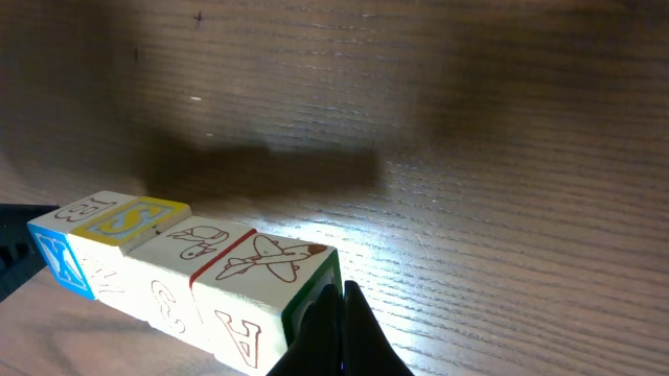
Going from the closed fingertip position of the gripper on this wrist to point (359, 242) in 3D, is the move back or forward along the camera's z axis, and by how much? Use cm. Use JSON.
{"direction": "forward", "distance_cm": 5.9}

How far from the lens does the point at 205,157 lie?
6.44 inches

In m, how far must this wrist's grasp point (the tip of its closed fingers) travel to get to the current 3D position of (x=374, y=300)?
0.068

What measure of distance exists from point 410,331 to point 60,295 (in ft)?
0.688

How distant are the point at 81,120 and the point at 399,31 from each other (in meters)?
0.167

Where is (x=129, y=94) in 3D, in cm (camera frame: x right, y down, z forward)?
(-10.1, -4.6, 16.7)

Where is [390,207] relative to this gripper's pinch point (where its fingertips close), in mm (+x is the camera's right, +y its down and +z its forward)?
(26, -26, 52)

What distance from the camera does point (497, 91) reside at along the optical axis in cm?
12.8

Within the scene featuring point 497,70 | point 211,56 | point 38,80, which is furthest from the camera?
point 38,80

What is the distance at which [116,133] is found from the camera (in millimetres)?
174

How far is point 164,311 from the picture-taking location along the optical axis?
0.352 feet

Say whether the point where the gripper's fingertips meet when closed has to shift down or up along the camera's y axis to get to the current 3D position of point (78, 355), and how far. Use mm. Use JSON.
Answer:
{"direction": "down", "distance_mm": 73}

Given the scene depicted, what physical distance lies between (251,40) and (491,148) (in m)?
0.110

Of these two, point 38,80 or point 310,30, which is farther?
point 38,80

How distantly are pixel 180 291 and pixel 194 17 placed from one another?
0.120 m

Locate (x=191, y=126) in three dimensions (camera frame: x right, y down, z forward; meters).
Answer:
(-0.067, -0.029, 0.162)

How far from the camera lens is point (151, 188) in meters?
0.175

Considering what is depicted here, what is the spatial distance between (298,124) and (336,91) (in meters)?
0.022

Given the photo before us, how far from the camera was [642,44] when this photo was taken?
115mm

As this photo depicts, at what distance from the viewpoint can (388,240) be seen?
0.492ft

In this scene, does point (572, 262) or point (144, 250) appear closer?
point (144, 250)

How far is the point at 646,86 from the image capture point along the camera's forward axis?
117 mm

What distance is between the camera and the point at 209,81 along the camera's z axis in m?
0.156

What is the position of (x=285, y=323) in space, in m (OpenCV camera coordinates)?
(-0.011, 0.033, 0.083)

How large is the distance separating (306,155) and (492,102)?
0.078m

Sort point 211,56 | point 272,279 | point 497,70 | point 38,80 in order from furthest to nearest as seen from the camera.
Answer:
point 38,80
point 211,56
point 497,70
point 272,279

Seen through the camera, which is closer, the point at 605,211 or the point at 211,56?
the point at 605,211
